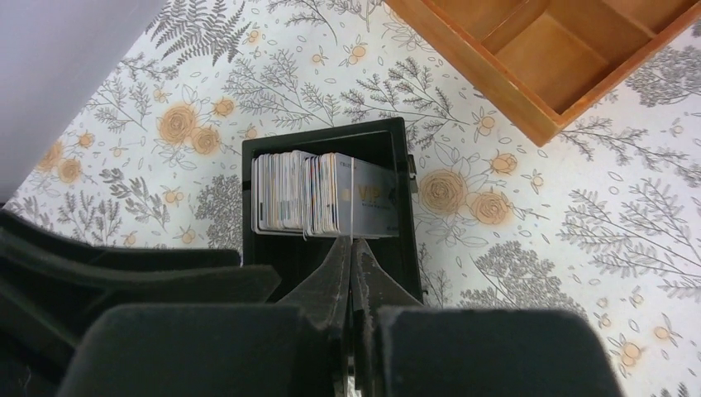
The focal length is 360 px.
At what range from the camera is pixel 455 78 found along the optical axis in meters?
0.314

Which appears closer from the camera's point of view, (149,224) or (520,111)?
(520,111)

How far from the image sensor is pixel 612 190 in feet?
0.898

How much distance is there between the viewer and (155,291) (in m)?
0.148

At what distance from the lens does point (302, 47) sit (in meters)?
0.353

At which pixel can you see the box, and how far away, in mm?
(496,75), 265 mm

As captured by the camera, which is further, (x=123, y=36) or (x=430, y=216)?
(x=123, y=36)

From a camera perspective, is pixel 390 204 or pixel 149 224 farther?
pixel 149 224

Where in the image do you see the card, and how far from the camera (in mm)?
(352, 211), 241 mm

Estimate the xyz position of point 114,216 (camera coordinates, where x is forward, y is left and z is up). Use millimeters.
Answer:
(370, 250, -14)

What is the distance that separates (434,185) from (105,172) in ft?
1.131

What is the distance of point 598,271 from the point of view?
0.879 ft

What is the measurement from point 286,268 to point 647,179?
0.287m

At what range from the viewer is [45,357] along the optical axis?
0.431ft

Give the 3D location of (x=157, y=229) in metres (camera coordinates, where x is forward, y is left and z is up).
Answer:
(0.356, 0.197, -0.027)

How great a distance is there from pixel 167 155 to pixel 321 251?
0.197 meters

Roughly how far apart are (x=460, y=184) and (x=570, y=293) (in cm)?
11.7

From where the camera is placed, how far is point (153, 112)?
1.246ft

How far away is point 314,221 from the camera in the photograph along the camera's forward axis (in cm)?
23.9
